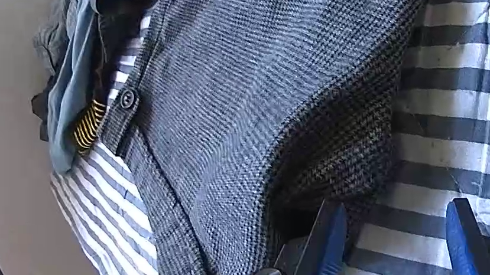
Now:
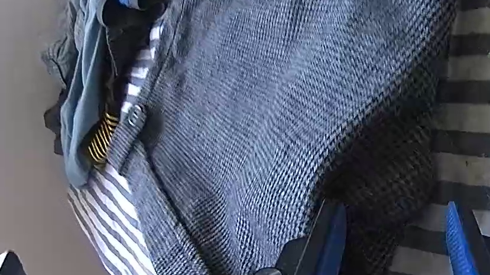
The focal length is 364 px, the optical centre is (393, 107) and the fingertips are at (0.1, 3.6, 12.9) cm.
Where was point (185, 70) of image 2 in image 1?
[170, 53]
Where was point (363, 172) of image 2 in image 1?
[325, 146]
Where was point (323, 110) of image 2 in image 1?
[293, 88]
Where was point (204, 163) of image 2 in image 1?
[185, 138]
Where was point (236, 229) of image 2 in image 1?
[212, 198]
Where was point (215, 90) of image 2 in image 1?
[198, 71]
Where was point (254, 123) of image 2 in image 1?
[231, 101]
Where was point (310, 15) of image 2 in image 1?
[289, 5]
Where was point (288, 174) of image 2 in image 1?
[255, 143]
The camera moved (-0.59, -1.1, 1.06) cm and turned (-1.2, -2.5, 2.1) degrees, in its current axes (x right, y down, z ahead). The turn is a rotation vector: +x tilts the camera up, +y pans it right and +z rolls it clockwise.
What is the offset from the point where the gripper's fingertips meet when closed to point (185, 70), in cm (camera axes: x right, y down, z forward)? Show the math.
Match in image 1: (170, 53)
Lens distortion: too large to triangulate
Depth by eye ≈ 24.1 cm
Right of the camera ≈ -15.7 cm
Down from the camera ≈ -2.8 cm
Offset = (right, down, depth) - fingertips = (-15.7, -2.8, 24.1) - (0.1, 3.6, 12.9) = (-15.8, -6.4, 11.2) cm
Would the fingertips close on that exact spot? no
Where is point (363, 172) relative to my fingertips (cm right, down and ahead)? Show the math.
Match in image 1: (325, 146)
Lens distortion: small
Corrected for the turn = (325, 146) rotated by (1.2, 2.5, -2.1) degrees = (343, 140)
Disparity in y = 140 - 172 = -32 px
Pixels from centre = 140 - 107 = 33 px
Depth = (focal length * move down - pixels from centre * move ahead) / disparity = (364 * (-1.1) - 33 * 1.06) / (-32) = (-400.4 - 34.98) / (-32) = -435.38 / (-32) = 13.6 cm
Right of the camera = (x - centre x) * depth / focal length = (363 - 393) * 13.6 / 364 = -1.1 cm
Down from the camera = (y - centre y) * depth / focal length = (172 - 107) * 13.6 / 364 = 2.4 cm
Offset = (right, down, depth) - fingertips = (-1.1, 2.4, 13.6) - (0.1, 3.6, 12.9) = (-1.2, -1.2, 0.7) cm
Would the fingertips close on that exact spot? maybe
